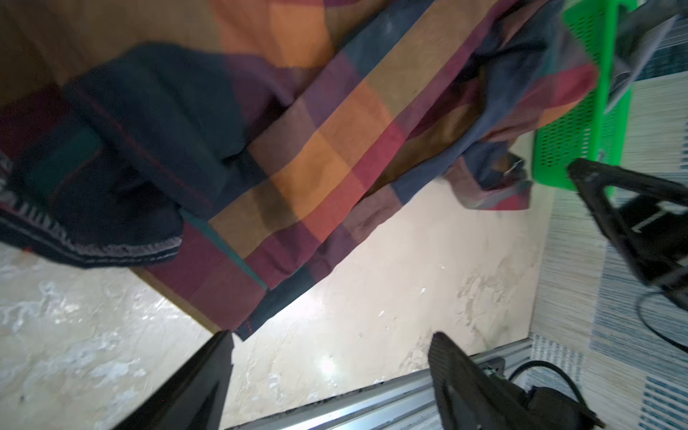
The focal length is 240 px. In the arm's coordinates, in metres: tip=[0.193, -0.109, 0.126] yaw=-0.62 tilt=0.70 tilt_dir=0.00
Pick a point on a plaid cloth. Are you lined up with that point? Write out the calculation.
Plaid cloth: at (237, 130)
Going straight down, the gripper lands at: (250, 273)
Offset right in the picture ≈ -0.011 m
Offset up in the picture ≈ 0.089 m
Picture right, in the arm's axes = (cos(yaw), sin(yaw)) = (cos(-0.62), sin(-0.62)) = (0.814, -0.581)
Picture up, in the arm's axes = (-sin(yaw), cos(yaw)) = (0.581, 0.814)
Move = offset right · picture right + offset up · picture up = -0.011 · (0.814, -0.581) + 0.089 · (0.581, 0.814) = (0.043, 0.079) m
New position = tip + move = (0.193, -0.109) + (0.043, 0.079) = (0.236, -0.030) m
Distance to move = √(0.043² + 0.079²) = 0.090 m
Lined up (within 0.02 m)? 0.090 ≥ 0.02, so no
